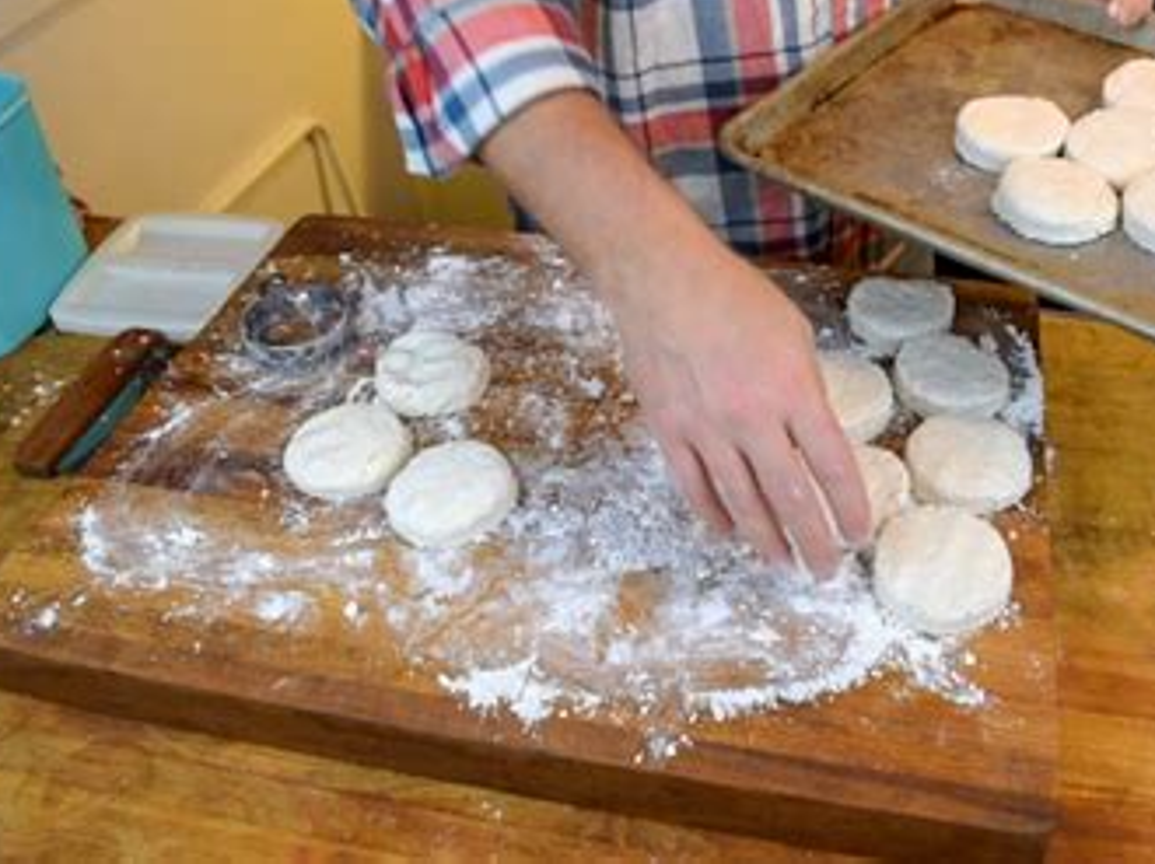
[request] camera to the white plastic container at (162, 274) distance pls
Answer in cm. Number only.
[reply] 96.9
[request] With the gripper opened to 10 cm, will the biscuit dough round on board at (943, 571) fit between the fingers?
[reply] Yes.
[request] Let me know whether the round cookie cutter at (299, 323) exceeds 10 cm in width.
[reply] No.
[request] The knife at (92, 404) less wide than 6 cm?
[reply] Yes.
[request] Compute the norm of the vector from the round cookie cutter at (299, 323) to the biscuit dough round on board at (943, 571). Answer in cm. Number only.
[reply] 39.0
[request] distance camera the round cookie cutter at (299, 323)
Answer in cm. Number only.
[reply] 85.3
